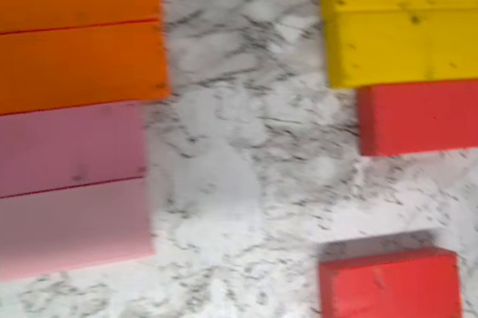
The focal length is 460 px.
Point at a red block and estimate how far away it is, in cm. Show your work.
Location: (383, 295)
Edges: (321, 304), (459, 286)
Apparent span = √((459 − 321)² + (304 − 286)²) = 139 px
Actual span ≈ 6.1 cm
Depth = focal length × actual span / apparent span = 460 × 6.1 / 139 = 20.2 cm
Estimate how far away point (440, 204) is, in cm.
21.4
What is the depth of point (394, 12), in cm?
19.4
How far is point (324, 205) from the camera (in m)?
0.205
